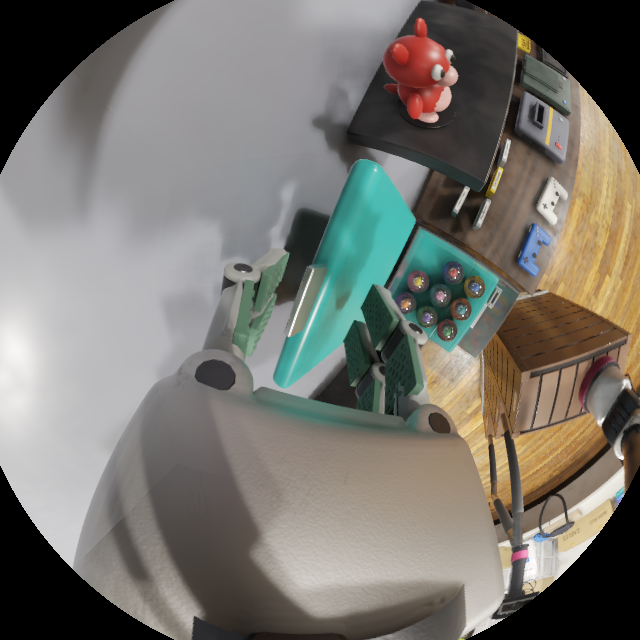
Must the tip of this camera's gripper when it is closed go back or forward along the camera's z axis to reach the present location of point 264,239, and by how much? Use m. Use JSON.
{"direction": "forward", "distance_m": 0.026}

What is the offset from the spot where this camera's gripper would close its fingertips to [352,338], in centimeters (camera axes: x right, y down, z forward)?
(2.3, 1.7, 1.2)

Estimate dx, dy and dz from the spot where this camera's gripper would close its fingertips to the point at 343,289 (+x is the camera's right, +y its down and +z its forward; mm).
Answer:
(18, -17, 22)

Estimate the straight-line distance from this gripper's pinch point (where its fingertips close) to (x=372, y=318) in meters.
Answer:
0.033

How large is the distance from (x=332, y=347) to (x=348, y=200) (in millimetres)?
160

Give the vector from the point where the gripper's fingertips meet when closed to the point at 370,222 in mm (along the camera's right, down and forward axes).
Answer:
(33, -56, -8)

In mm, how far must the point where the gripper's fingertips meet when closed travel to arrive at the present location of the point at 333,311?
34

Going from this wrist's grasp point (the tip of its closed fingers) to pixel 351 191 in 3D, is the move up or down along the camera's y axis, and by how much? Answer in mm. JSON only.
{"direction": "up", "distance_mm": 67}

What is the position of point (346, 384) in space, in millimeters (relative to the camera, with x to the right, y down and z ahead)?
(140, 340, 1076)

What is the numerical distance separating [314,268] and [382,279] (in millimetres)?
164

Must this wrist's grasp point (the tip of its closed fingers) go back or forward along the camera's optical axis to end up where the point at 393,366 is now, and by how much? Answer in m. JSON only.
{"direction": "back", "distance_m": 0.043}

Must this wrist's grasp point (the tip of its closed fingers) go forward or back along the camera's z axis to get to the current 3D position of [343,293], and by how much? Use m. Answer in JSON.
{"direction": "forward", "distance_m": 0.027}

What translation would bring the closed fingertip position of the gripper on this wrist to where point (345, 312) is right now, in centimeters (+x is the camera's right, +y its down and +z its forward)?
(2.4, -0.2, 6.3)

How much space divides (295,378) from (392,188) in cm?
16.8

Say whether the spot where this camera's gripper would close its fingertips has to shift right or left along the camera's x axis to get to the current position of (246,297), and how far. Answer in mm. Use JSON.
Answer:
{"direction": "left", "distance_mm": 23}

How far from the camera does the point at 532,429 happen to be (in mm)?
361

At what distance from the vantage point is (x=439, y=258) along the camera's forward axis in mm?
367

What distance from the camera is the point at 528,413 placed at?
0.362 metres

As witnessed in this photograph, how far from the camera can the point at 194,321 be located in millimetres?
137

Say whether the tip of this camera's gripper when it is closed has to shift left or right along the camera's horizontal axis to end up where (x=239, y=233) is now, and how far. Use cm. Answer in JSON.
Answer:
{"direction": "left", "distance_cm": 5.4}
